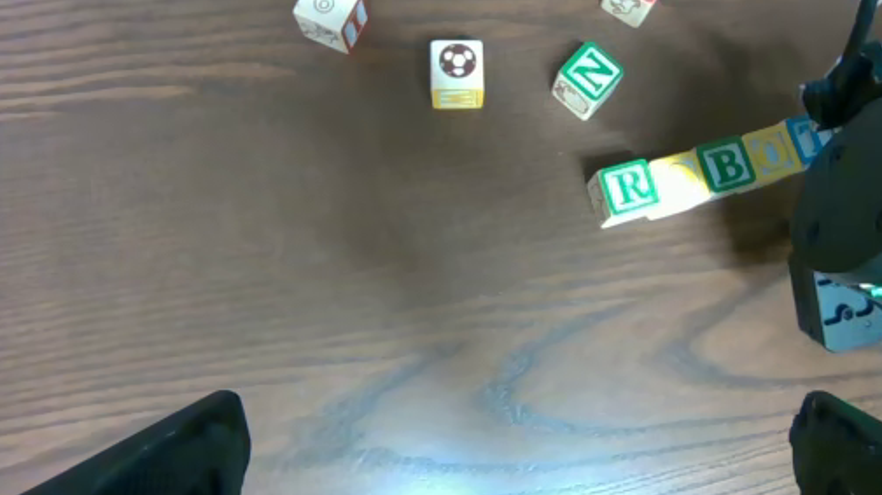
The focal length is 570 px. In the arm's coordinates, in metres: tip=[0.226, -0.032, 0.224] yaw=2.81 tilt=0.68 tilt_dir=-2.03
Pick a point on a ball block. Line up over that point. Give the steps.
Ball block: pixel (455, 70)
Where the gripper would land: (471, 374)
Offset right in the picture: about -0.014 m
Offset up in the picture: about 0.169 m
Picture right, in the arm's axes = (cos(yaw), sin(yaw)) = (cos(2.81), sin(2.81)) = (-0.946, 0.326)
Picture up, in the arm's axes = (-sin(yaw), cos(yaw)) = (-0.326, -0.946)
Move = offset right * picture right + offset up * picture up = -0.014 * (-0.946, 0.326) + 0.169 * (-0.326, -0.946) = (-0.042, -0.164) m
Target = tip + move = (0.226, -0.032) + (-0.042, -0.164) = (0.184, -0.196) m
Distance to move = sqrt((-0.042)^2 + (-0.164)^2) = 0.169 m
Lined up to begin with (within 0.02 m)? 0.169 >= 0.02, so no
